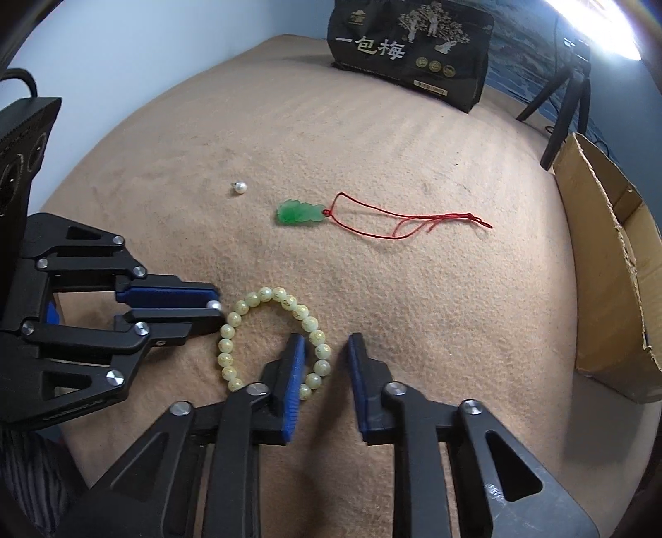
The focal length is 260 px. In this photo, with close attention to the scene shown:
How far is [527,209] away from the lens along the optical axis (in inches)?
6.35

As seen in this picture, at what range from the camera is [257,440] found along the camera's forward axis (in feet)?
0.216

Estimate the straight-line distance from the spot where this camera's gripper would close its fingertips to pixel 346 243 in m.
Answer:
0.059

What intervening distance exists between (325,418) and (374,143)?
203 mm

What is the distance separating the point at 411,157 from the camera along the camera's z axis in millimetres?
185

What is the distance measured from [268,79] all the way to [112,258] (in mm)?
332

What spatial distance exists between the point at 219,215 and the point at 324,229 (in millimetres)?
75

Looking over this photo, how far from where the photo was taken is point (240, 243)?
0.498 ft

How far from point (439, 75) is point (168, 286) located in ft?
1.181

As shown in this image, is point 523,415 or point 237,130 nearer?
point 523,415

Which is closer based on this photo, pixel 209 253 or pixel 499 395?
pixel 499 395

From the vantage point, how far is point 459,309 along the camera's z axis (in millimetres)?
126

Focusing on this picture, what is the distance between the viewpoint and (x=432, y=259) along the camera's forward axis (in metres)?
0.141

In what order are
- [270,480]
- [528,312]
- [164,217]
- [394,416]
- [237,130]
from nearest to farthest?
[394,416] < [270,480] < [528,312] < [164,217] < [237,130]

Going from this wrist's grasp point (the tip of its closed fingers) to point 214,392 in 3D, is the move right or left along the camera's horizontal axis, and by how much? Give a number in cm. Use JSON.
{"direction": "left", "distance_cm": 5.8}

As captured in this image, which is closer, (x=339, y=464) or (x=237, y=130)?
(x=339, y=464)

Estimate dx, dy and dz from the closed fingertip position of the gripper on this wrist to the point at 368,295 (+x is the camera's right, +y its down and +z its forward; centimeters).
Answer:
(2.1, -2.6, 0.3)

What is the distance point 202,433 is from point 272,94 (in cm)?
33.2

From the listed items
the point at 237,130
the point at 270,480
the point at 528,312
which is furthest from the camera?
the point at 237,130

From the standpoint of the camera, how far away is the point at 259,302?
0.433 ft

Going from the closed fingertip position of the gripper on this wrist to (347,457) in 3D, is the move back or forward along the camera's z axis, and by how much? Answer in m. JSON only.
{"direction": "back", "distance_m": 0.033}

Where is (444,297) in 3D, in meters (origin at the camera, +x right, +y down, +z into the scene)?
(0.066, 0.012, 0.130)

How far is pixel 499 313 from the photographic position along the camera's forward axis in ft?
0.404

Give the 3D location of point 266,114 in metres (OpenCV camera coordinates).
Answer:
(-0.063, -0.169, 0.226)

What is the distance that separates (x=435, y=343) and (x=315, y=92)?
29.6 centimetres

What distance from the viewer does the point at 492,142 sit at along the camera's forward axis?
0.208 m

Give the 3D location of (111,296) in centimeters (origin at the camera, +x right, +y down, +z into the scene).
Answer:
(-15.9, 1.6, 13.9)
